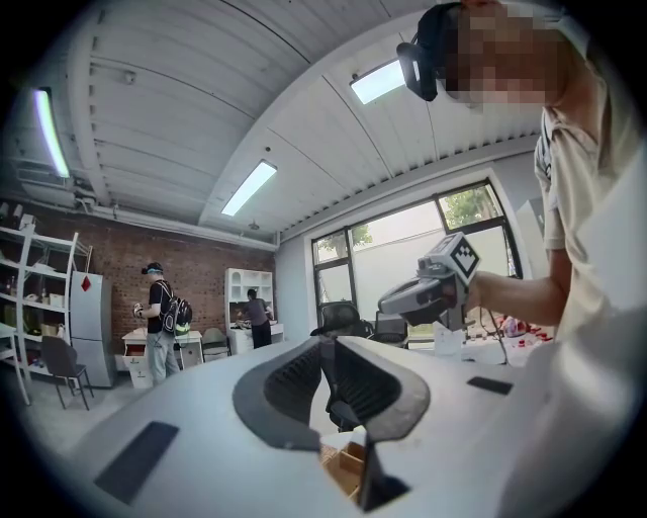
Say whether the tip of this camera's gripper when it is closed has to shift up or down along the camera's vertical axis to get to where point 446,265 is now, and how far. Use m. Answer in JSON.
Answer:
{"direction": "up", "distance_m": 0.047}

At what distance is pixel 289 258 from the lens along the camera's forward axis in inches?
142.11

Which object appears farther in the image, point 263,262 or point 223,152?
point 263,262

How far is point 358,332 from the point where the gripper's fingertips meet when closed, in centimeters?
122.6

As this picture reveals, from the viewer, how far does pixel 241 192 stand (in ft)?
5.436

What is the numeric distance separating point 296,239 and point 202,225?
2053 mm

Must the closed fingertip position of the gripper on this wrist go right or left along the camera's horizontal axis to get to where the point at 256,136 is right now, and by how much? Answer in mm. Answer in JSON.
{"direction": "left", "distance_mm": 673}

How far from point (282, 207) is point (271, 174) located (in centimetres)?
128.0

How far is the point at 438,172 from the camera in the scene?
5.557 ft

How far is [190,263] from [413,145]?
13.502ft

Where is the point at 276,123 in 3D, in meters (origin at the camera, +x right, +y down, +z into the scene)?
(-0.500, -1.398, 1.188)

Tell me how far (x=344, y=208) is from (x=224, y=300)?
2.968 m

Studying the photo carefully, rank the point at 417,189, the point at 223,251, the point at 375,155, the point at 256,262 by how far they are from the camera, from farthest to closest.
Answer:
1. the point at 256,262
2. the point at 223,251
3. the point at 417,189
4. the point at 375,155

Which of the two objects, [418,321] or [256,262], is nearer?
[418,321]

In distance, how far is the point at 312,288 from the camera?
130.23 inches

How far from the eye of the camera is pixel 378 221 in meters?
2.710

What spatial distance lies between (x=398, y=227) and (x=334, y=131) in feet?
5.982

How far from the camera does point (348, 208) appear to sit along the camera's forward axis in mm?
2612

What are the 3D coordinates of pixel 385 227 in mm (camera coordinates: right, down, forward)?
(1084, -626, 2617)

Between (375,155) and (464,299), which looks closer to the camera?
(464,299)

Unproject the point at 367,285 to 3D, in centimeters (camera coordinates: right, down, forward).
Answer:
(76.1, 44.4, 270.7)

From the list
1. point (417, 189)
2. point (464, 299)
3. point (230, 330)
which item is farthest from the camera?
point (230, 330)

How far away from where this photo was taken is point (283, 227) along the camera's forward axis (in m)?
3.487

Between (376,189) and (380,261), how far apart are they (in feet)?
4.040

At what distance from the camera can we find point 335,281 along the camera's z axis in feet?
10.315

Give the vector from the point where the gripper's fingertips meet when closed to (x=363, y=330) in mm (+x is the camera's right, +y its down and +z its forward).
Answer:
(318, 544, 1124)

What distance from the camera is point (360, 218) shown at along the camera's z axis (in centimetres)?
276.6
